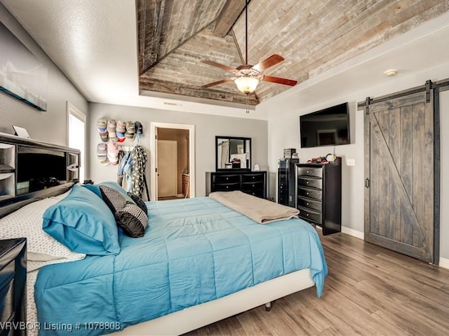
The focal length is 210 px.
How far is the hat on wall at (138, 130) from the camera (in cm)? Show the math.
Endpoints: (138, 121), (139, 137)
Actual size ≈ 33.5 cm
Apparent size = √((139 − 138)² + (137 − 121)²) = 16 px
Depth = focal length × actual size / apparent size = 210 × 33.5 / 16 = 439.7 cm
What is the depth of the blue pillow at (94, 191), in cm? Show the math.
Endpoints: (82, 185), (103, 199)
Actual size ≈ 22.9 cm
Apparent size = √((103 − 82)² + (199 − 185)²) = 25 px
Depth = focal length × actual size / apparent size = 210 × 22.9 / 25 = 192.4 cm
